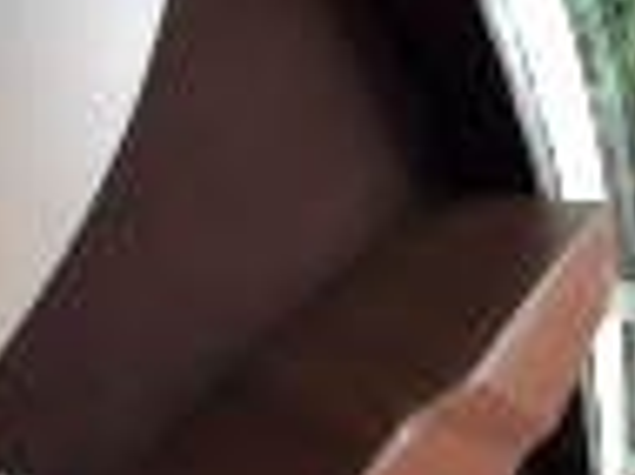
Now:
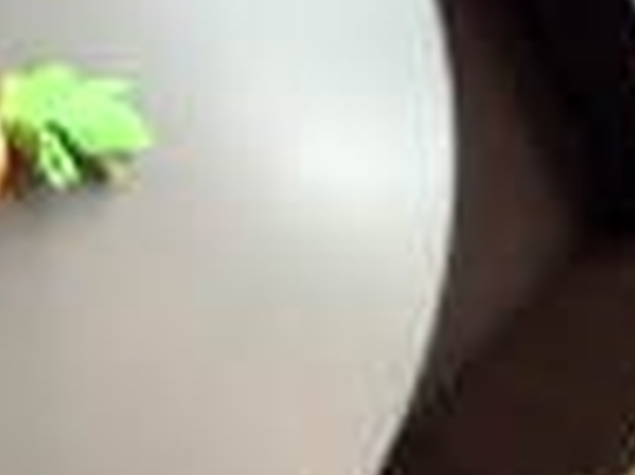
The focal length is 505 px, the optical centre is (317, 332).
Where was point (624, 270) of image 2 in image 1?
[464, 221]
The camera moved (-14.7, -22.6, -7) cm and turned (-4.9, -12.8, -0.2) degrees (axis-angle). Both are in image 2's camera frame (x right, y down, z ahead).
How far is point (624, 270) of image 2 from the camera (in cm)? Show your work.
In image 1: (464, 221)
Lens distortion: too large to triangulate
Estimated depth ≈ 116.7 cm
